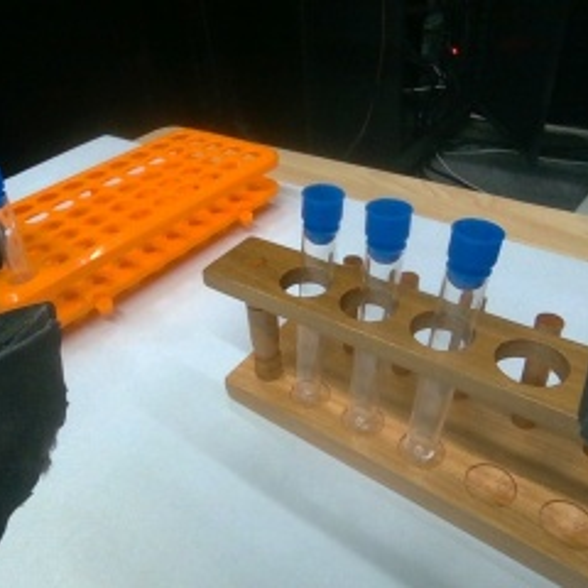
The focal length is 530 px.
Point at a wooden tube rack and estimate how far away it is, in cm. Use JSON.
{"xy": [518, 483], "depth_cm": 21.5}
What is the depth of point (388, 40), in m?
1.433
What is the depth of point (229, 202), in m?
0.425
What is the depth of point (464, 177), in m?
1.790
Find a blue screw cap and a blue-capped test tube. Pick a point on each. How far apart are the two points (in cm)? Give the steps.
Blue screw cap: at (322, 194), depth ≈ 19.9 cm
Blue-capped test tube: at (478, 236), depth ≈ 16.5 cm
Gap in the image plane ≈ 4.9 cm
Depth gap = 19.9 − 16.5 = 3.4 cm
Distance = √(gap in the image plane² + depth gap²) = √(4.9² + 3.4²) = 6.0 cm
